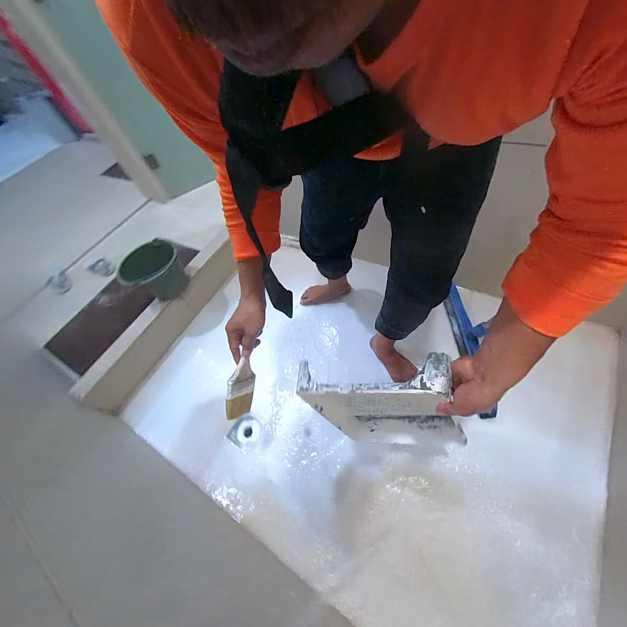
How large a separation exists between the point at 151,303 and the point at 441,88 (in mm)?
1275

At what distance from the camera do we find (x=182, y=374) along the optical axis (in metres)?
1.187

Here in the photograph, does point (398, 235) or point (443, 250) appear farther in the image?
point (398, 235)

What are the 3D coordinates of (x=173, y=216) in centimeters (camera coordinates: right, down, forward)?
(-108.1, -75.3, 206.9)

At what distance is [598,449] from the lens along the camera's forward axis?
0.780 m

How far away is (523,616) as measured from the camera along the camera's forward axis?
62.5cm

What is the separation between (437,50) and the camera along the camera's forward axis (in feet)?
0.589

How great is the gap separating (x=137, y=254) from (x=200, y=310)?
1.193 ft

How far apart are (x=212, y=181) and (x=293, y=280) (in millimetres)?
1724

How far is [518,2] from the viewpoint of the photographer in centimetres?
14.8

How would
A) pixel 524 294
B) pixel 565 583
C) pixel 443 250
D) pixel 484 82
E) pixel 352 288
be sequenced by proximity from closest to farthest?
pixel 484 82
pixel 524 294
pixel 443 250
pixel 565 583
pixel 352 288

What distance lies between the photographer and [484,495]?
762 millimetres

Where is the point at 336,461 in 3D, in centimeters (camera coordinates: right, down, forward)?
(7.6, 48.9, 88.4)

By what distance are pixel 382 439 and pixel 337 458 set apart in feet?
0.701

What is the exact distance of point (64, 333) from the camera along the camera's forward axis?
1.325 m

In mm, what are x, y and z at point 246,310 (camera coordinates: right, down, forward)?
(-129, -6, 519)

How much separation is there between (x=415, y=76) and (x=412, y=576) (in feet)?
3.278

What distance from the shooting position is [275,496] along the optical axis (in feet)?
2.814

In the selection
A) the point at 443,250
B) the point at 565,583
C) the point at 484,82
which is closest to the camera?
the point at 484,82

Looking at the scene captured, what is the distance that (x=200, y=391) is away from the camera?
1162 millimetres

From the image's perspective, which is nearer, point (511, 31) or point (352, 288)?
point (511, 31)

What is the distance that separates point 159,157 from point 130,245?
73.7 cm

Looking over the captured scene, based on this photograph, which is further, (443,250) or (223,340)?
(223,340)
